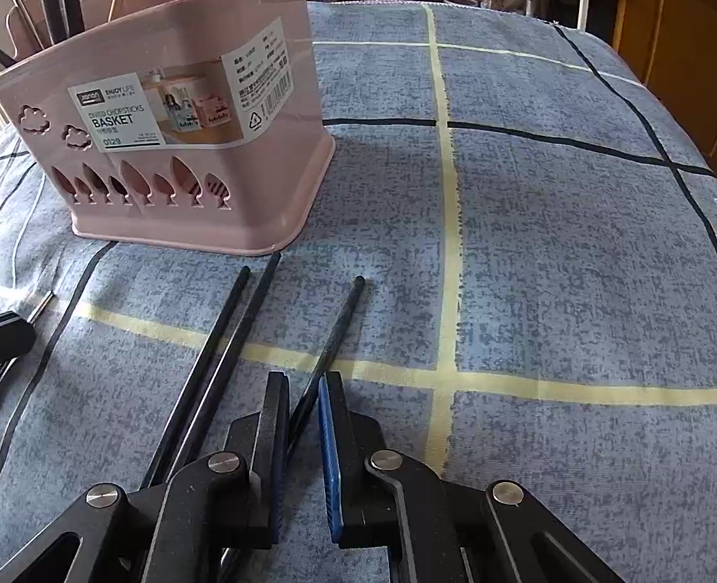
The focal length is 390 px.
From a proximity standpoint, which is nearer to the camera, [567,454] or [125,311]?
[567,454]

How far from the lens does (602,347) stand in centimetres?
12.7

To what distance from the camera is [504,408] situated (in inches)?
4.70

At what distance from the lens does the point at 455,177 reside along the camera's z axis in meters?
0.185

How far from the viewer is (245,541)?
0.064 meters

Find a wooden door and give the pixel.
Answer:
(698, 6)

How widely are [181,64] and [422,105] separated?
0.557 ft

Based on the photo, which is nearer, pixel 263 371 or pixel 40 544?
pixel 40 544

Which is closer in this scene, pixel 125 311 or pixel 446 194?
pixel 125 311

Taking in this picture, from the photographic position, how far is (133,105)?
113 millimetres

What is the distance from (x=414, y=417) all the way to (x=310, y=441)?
0.110 ft

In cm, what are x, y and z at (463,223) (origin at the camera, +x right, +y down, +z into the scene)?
(4.6, -2.9, 16.7)

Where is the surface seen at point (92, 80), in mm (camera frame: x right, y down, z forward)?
(-94, -78, 103)

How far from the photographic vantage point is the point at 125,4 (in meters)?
0.114

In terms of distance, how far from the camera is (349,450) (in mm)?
84

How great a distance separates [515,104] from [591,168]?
0.074m

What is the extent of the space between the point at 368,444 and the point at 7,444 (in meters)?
0.159

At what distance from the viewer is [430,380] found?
12.8cm
